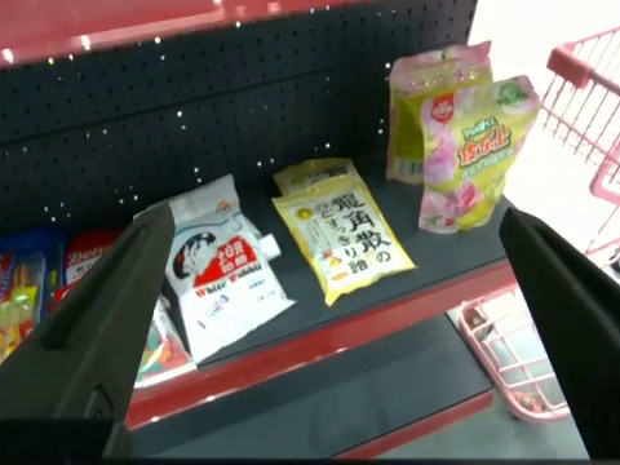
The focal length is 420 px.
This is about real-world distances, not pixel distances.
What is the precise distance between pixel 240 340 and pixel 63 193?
327 millimetres

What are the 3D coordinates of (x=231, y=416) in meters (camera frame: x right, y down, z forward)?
(-0.152, 0.358, 0.813)

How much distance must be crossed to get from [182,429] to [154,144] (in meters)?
0.543

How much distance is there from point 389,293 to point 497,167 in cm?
22.4

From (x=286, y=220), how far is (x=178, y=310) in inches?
7.54

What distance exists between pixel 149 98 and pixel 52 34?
369mm

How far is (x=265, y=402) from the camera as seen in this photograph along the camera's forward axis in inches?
32.60

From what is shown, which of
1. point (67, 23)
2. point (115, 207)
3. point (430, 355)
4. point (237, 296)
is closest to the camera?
point (67, 23)

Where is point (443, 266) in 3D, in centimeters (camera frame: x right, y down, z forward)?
(18.2, 4.7, 57.8)

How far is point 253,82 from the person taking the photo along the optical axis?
57.9cm

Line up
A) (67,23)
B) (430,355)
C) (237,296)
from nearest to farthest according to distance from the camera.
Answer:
(67,23) → (237,296) → (430,355)

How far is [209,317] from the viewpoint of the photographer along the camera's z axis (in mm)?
499

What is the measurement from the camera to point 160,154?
60.1cm

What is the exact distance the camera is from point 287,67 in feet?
1.919

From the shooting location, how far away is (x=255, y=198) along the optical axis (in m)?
0.666

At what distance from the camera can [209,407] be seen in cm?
82.7

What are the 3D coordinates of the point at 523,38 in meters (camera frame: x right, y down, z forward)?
(0.345, -0.314, 0.687)

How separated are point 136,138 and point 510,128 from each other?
492 mm

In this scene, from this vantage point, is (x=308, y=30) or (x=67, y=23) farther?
(x=308, y=30)

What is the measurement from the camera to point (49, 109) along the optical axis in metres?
0.506

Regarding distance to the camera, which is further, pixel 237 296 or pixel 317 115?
pixel 317 115

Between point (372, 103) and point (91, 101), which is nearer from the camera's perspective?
point (91, 101)

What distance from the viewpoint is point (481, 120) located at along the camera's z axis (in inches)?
20.91
